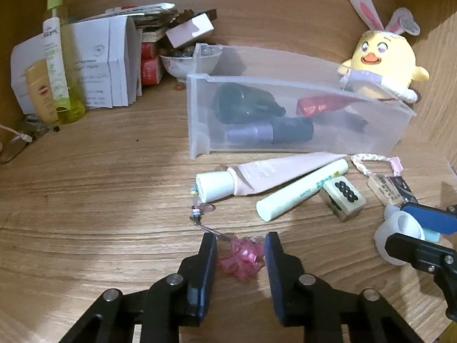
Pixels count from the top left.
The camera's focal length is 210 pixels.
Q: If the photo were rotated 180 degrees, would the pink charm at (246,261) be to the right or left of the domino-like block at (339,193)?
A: right
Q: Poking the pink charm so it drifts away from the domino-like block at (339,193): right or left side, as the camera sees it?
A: right
